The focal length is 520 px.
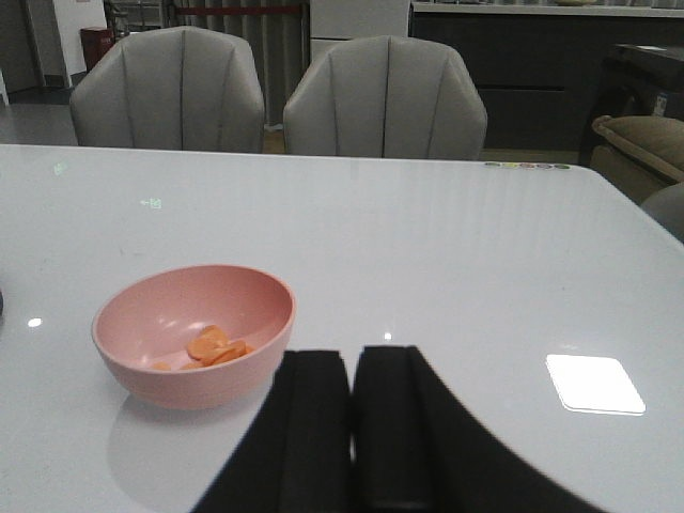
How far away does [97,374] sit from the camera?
0.39 meters

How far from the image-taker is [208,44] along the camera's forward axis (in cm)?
134.4

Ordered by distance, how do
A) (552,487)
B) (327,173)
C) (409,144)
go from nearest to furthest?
(552,487) → (327,173) → (409,144)

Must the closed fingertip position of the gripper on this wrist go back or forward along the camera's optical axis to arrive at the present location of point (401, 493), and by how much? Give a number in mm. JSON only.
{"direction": "back", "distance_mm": 43}

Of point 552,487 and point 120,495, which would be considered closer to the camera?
point 552,487

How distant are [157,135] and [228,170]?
0.65 meters

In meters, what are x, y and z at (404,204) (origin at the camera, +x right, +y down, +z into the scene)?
(0.090, -0.054, 0.719)

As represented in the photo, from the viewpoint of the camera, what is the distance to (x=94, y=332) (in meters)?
0.34

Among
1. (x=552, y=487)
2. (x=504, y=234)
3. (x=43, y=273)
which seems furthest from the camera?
(x=504, y=234)

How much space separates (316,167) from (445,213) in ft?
0.85

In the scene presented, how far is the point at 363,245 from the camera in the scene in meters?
0.60

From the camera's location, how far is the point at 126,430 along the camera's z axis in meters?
0.35

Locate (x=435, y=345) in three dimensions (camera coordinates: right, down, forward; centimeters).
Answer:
(8.0, 8.4, 43.4)

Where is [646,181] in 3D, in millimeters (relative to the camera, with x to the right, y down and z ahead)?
(779, -160, 1346)

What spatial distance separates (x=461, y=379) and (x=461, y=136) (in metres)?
0.91

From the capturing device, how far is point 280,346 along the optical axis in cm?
34.9

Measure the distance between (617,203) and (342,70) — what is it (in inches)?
29.87

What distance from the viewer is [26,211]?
2.208ft

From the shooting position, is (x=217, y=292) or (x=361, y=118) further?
(x=361, y=118)

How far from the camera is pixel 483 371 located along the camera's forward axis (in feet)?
1.33

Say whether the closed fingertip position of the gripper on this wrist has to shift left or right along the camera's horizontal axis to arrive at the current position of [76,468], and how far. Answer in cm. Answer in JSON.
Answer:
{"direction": "left", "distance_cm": 15.9}

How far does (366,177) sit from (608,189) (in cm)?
36.1

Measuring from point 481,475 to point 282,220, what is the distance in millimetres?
599

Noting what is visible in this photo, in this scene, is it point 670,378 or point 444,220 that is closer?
point 670,378

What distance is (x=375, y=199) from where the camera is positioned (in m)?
0.73

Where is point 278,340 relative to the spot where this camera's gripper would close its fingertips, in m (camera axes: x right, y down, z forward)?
(-0.042, 0.030, 0.224)

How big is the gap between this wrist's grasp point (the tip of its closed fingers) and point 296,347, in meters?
0.32
